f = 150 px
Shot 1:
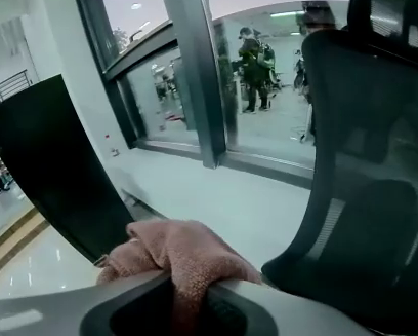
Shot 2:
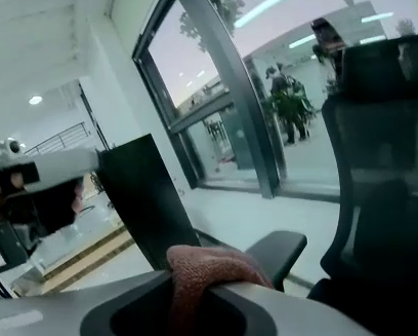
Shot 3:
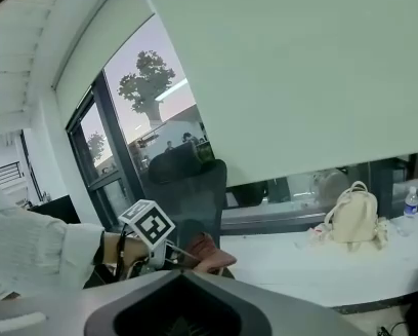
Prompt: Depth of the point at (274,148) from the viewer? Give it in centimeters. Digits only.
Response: 70.9

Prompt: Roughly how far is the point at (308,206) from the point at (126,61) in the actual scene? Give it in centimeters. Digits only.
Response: 166.8

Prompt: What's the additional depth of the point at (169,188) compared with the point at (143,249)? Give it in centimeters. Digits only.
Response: 58.7

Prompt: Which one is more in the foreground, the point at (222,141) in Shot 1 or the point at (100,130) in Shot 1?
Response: point at (222,141) in Shot 1

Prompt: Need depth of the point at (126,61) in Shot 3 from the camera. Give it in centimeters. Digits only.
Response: 98.5

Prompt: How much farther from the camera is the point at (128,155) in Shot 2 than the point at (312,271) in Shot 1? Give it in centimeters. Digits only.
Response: 61.5

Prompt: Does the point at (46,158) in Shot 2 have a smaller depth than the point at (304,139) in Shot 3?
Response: yes

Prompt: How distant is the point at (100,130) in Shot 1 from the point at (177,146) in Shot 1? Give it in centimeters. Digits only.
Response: 72.9

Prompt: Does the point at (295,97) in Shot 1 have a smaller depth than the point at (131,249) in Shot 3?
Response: no

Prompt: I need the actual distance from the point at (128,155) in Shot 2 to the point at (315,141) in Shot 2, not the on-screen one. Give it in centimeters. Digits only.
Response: 103.5

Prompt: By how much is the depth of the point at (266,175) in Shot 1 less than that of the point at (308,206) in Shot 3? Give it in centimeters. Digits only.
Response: 27.0

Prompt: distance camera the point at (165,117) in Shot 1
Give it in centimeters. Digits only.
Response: 109.0

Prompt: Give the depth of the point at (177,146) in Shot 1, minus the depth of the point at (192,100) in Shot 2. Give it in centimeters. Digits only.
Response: -18.7

